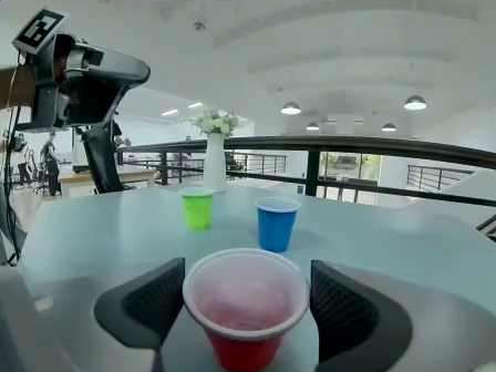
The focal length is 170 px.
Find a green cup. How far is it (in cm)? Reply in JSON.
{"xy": [196, 207], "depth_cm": 31.5}
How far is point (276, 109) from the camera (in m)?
6.35
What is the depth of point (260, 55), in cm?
365.0
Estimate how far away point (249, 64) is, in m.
4.05
